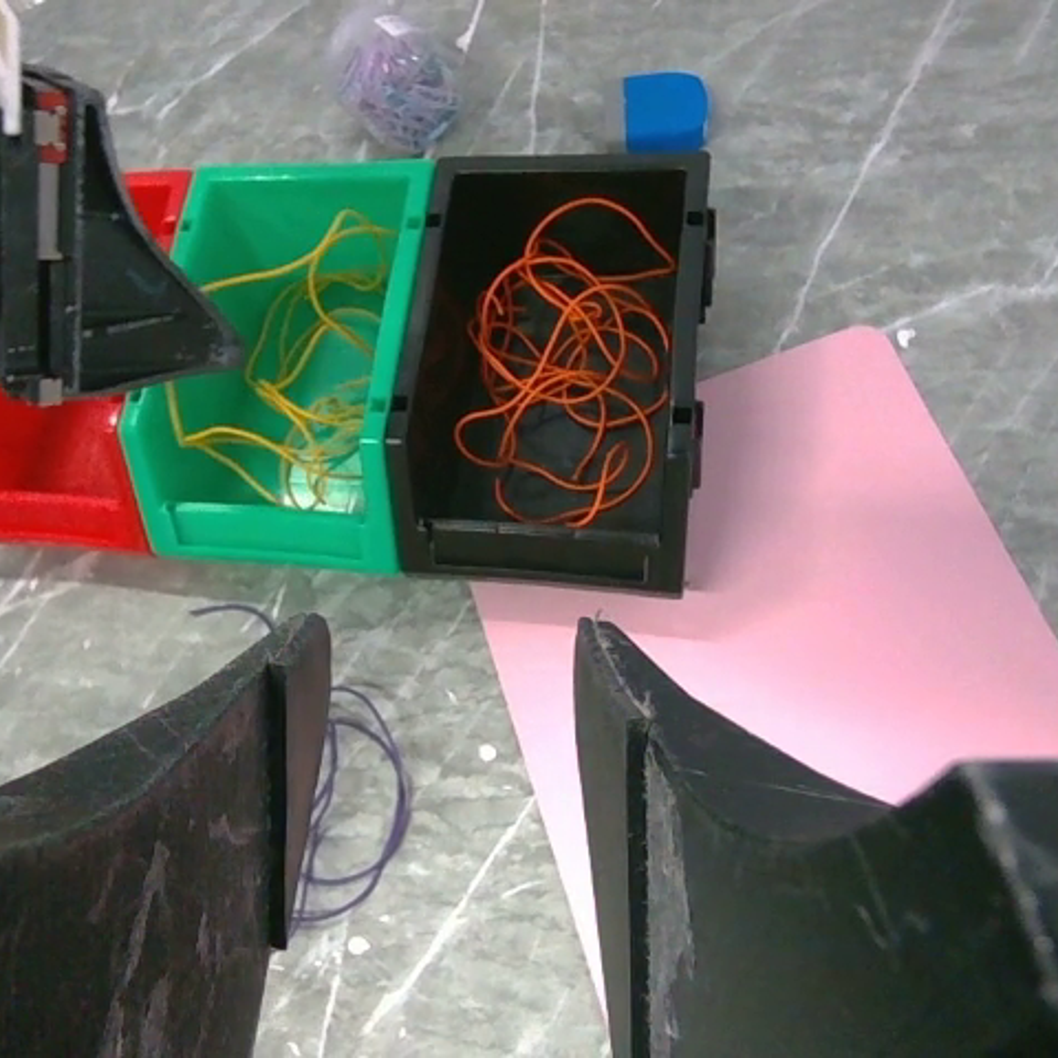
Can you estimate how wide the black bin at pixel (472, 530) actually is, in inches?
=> about 4.6 in
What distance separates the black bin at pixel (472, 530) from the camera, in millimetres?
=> about 397 mm
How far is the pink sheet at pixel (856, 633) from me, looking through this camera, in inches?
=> about 15.6 in
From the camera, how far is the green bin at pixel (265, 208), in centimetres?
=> about 46.1 cm
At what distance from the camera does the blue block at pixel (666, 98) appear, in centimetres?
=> about 48.5 cm
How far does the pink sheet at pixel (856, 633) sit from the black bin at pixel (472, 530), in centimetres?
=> about 16.5 cm
